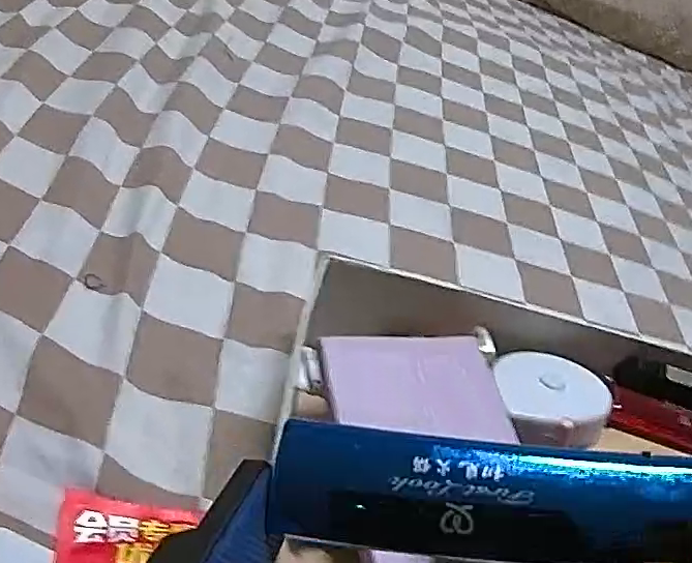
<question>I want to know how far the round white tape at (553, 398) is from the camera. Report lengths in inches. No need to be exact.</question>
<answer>approximately 9 inches</answer>
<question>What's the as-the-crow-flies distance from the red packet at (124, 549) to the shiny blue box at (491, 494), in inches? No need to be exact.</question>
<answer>approximately 6 inches</answer>
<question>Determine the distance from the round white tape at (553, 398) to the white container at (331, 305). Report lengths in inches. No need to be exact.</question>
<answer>approximately 4 inches</answer>
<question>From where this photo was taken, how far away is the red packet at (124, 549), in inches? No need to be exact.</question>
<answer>approximately 7 inches</answer>
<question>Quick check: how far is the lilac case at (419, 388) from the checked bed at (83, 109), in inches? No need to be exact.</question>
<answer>approximately 11 inches</answer>
